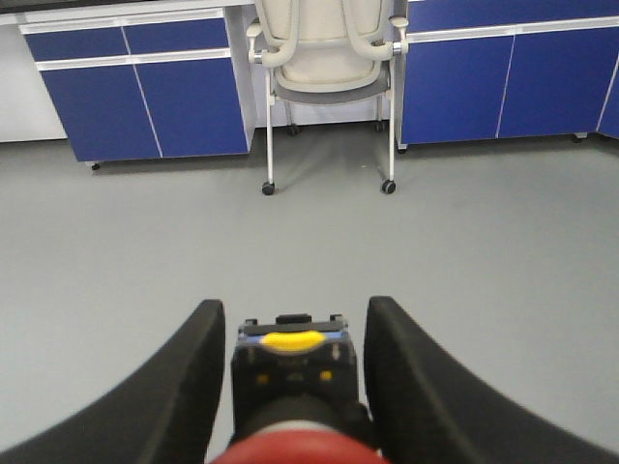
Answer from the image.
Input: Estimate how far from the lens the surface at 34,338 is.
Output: 1.47m
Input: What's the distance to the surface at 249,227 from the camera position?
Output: 1.81m
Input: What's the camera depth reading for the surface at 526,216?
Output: 1.71m
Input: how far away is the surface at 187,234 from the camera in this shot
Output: 1.81m
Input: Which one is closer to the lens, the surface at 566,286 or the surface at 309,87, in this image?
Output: The surface at 566,286
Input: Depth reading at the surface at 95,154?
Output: 2.17m
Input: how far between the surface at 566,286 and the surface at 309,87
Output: 1.05m
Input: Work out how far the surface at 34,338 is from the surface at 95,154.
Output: 0.96m
